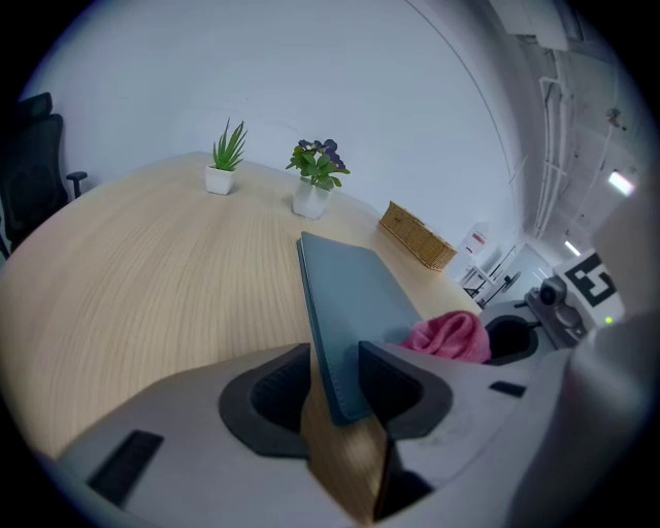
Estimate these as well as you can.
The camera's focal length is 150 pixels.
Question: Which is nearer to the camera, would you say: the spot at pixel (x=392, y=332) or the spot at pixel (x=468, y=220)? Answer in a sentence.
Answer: The spot at pixel (x=392, y=332) is nearer.

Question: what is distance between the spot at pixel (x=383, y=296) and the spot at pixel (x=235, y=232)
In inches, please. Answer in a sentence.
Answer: They're about 8.3 inches apart.

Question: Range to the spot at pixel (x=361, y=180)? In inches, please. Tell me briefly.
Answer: Close to 34.8 inches.

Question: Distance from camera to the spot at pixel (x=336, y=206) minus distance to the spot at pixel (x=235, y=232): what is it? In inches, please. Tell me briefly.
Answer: 12.6 inches more distance.

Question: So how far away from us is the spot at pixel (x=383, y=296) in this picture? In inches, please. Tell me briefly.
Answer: Close to 7.5 inches.

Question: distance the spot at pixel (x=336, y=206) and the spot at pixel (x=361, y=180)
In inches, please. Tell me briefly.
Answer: Roughly 20.6 inches in a straight line.

